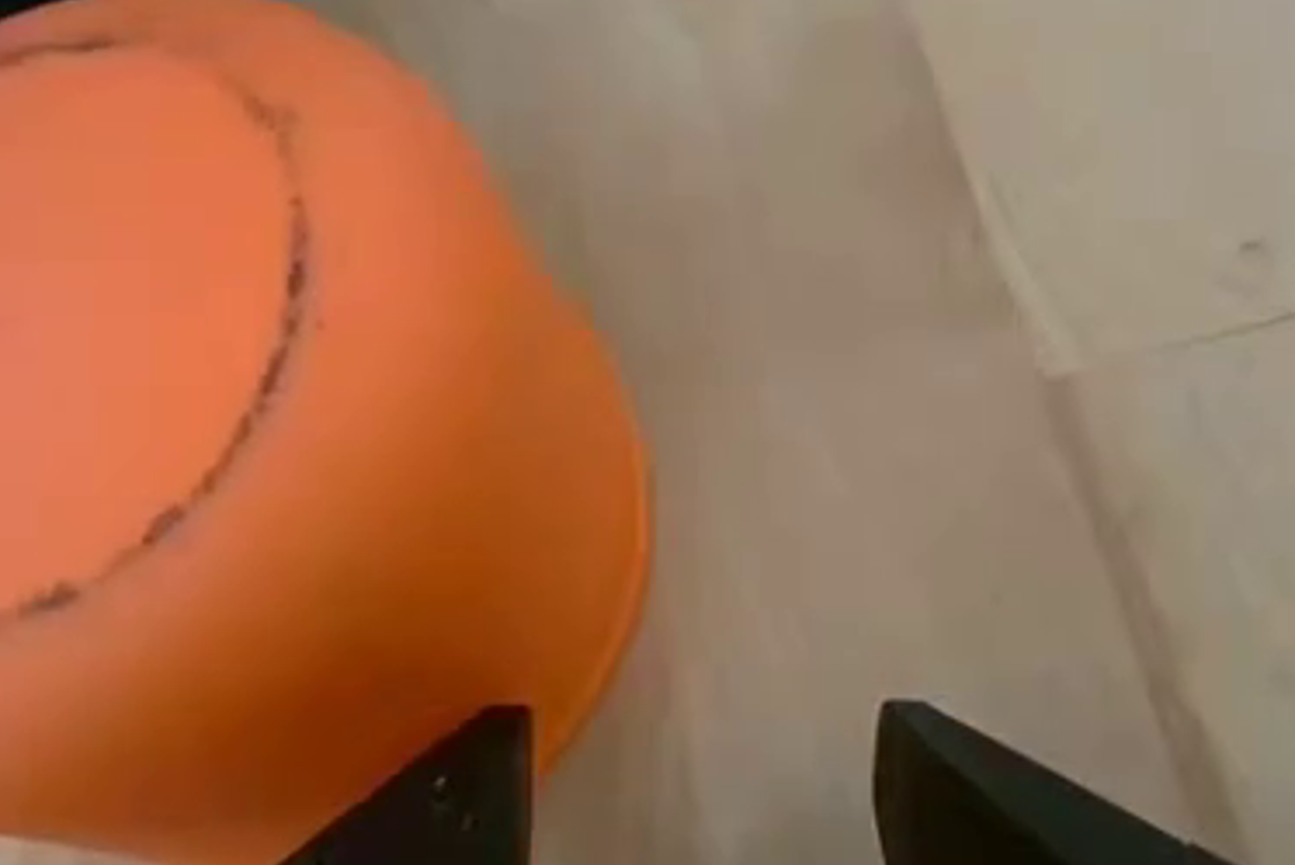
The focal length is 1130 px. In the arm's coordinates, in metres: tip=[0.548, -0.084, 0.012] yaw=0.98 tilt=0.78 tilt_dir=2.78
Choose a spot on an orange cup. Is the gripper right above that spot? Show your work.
Orange cup: pixel (164, 484)
Where the gripper would land: (717, 790)
Error right in the picture: about -0.032 m
Error up in the picture: about 0.012 m
Picture right, in the arm's axes = (cos(yaw), sin(yaw)) = (cos(0.98), sin(0.98)) = (0.557, 0.830)
Picture up, in the arm's axes = (-sin(yaw), cos(yaw)) = (-0.830, 0.557)
Move = error right * picture right + error up * picture up = -0.032 * (0.557, 0.830) + 0.012 * (-0.830, 0.557) = (-0.028, -0.020) m
New position = tip + move = (0.548, -0.084) + (-0.028, -0.020) = (0.520, -0.104) m
Distance to move = sqrt((-0.028)^2 + (-0.020)^2) = 0.034 m
Lined up (within 0.02 m)? 0.034 >= 0.02, so no
